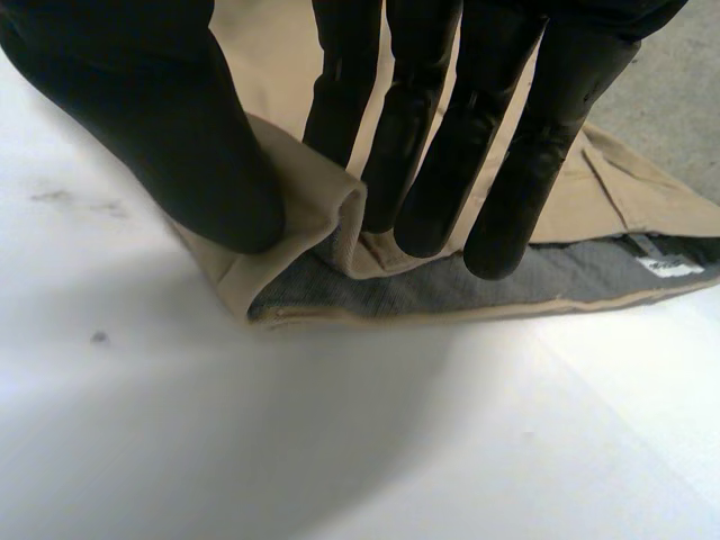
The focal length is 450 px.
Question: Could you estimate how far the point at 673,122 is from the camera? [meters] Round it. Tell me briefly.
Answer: Depth: 0.57 meters.

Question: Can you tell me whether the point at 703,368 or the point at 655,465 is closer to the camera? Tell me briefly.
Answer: That's the point at 655,465.

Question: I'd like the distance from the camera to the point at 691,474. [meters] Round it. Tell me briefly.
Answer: The depth is 0.25 meters.

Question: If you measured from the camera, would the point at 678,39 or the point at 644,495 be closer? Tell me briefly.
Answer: Should be the point at 644,495.

